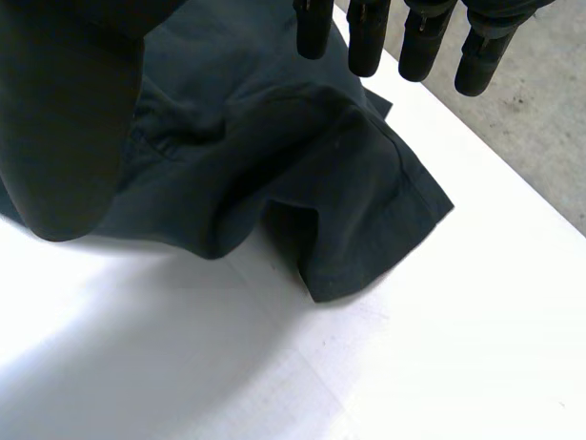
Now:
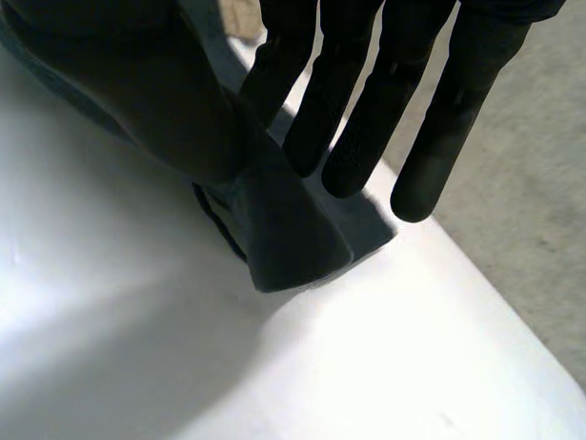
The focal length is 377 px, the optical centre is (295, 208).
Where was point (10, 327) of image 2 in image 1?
[54, 341]
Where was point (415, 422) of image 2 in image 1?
[527, 411]
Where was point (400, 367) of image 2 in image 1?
[501, 346]
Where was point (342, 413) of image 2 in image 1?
[442, 408]
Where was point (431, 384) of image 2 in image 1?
[538, 362]
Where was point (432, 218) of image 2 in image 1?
[509, 165]
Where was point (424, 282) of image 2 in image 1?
[512, 241]
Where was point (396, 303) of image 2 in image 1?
[486, 270]
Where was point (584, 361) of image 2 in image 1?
out of view
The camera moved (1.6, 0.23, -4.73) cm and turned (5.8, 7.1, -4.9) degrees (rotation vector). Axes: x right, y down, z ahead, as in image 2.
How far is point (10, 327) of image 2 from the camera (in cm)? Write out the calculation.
In image 1: (54, 341)
Lens distortion: small
Without the rotation = (54, 341) rotated by (-5.8, -7.1, 4.9) degrees = (-45, 375)
Disparity in x = -45 - 10 = -55 px
Pixels from centre = -45 - 295 = -340 px
Depth = (focal length * move right - pixels from centre * move ahead) / disparity = (377 * 1.6 - (-340) * (-4.73)) / (-55) = (603.2 - 1608.2) / (-55) = -1005 / (-55) = 18.3 cm
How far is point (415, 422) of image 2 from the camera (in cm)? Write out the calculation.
In image 1: (527, 411)
Lens distortion: small
Without the rotation = (527, 411) rotated by (-5.8, -7.1, 4.9) degrees = (460, 466)
Disparity in x = 460 - 415 = 45 px
Pixels from centre = 460 - 295 = 165 px
Depth = (focal length * move right - pixels from centre * move ahead) / disparity = (377 * 1.6 - 165 * (-4.73)) / 45 = (603.2 - (-780.45)) / 45 = 1383.65 / 45 = 30.7 cm
